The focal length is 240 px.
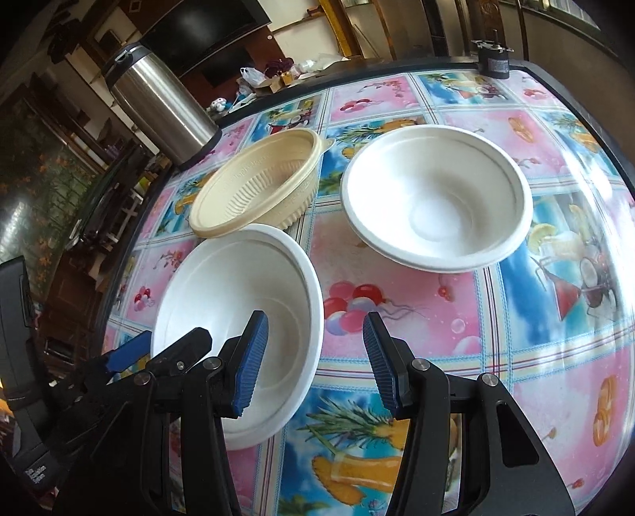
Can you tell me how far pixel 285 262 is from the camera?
0.149 m

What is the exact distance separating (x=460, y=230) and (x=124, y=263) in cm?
50.0

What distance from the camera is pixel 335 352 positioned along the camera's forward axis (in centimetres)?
15.4

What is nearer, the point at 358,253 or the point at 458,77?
the point at 358,253

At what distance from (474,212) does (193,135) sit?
1.531 feet

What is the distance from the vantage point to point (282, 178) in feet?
0.845

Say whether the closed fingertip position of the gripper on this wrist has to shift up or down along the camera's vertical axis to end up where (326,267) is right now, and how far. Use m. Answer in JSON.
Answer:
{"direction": "up", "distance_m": 0.031}

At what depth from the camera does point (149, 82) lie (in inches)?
10.54

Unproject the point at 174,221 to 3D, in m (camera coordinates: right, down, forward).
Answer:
(-0.220, -0.060, 0.336)

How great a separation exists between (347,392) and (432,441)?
0.335ft

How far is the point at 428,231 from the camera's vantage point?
167 millimetres

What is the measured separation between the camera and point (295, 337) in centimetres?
16.7

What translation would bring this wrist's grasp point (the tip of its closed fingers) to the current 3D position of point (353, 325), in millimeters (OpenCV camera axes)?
(24, 7, 29)

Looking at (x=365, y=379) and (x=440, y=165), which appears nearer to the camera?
(x=365, y=379)

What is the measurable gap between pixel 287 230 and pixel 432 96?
269mm

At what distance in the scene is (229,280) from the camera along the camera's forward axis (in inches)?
7.29

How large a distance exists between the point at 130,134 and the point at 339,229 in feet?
10.969

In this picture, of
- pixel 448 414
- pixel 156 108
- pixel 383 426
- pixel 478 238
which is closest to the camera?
pixel 448 414

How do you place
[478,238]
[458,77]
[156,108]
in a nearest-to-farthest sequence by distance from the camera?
1. [478,238]
2. [458,77]
3. [156,108]

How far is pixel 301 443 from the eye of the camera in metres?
0.131

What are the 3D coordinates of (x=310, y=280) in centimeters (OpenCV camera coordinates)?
(-0.2, 1.0, 12.2)

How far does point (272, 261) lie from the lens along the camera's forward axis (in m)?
0.160

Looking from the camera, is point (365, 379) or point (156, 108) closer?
point (365, 379)

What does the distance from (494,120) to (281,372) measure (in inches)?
13.19

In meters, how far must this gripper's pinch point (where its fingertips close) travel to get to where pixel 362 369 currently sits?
0.046

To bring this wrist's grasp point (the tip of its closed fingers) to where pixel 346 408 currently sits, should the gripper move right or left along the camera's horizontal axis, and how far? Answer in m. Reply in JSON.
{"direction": "right", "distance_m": 0.019}

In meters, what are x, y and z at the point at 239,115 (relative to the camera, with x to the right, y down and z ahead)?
(-0.165, -0.317, 0.452)
